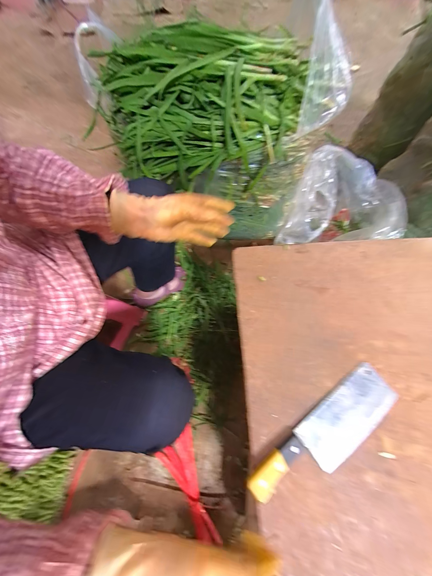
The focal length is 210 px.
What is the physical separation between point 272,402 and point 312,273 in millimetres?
258

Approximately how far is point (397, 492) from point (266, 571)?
236mm

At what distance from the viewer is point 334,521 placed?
290 mm

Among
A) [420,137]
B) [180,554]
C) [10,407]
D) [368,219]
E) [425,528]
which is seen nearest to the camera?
[180,554]

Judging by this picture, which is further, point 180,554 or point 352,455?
point 352,455

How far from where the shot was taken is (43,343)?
0.303 m

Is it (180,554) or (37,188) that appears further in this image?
(37,188)

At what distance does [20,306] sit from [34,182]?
174 mm

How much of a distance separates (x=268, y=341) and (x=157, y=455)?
54.3cm

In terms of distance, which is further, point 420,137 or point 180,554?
point 420,137

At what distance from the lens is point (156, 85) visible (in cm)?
39.7

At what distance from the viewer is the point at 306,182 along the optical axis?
721mm

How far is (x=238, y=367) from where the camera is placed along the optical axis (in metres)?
0.694

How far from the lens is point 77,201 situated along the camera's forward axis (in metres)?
0.301

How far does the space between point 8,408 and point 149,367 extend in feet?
0.553

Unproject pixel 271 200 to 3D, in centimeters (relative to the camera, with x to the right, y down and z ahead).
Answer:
(16.7, -26.5, 62.5)

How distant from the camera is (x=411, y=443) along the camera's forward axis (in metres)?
0.321

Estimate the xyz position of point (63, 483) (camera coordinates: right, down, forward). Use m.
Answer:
(-0.426, 0.546, 0.579)

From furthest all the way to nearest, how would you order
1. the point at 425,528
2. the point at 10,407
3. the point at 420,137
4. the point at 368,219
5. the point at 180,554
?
the point at 368,219 > the point at 420,137 > the point at 425,528 > the point at 10,407 > the point at 180,554

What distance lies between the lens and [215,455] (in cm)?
62.6

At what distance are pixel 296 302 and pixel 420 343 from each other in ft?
0.740

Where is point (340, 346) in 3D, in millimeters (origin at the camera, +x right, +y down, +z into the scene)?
(225, 106, 375)

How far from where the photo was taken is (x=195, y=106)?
15.85 inches
